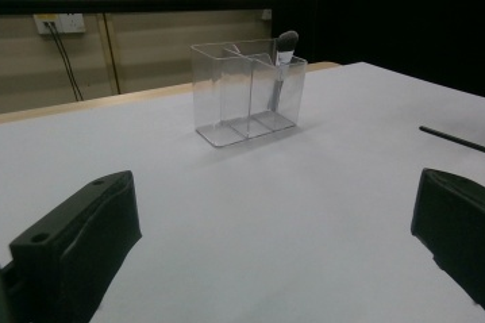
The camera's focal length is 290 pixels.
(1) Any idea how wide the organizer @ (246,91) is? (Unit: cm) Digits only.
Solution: 13.1
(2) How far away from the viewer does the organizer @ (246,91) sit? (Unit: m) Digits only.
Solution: 0.315
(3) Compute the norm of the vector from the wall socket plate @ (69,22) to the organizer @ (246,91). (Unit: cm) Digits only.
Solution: 124.3
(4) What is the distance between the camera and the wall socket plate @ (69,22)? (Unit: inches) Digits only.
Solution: 46.9
